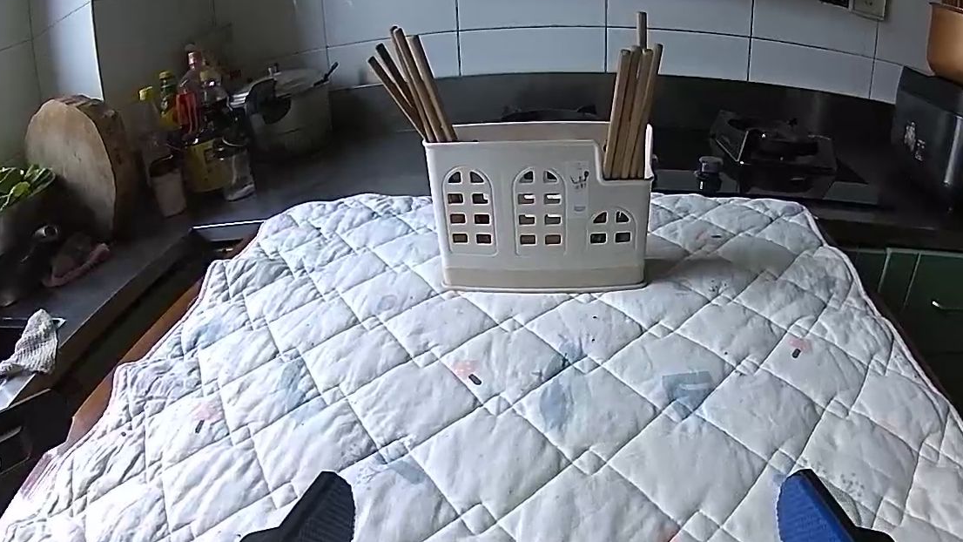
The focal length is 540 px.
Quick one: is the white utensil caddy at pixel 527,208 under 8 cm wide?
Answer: No.
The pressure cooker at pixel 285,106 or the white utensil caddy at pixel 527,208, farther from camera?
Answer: The pressure cooker.
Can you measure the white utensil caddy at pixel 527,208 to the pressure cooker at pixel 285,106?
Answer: 80.0 cm.
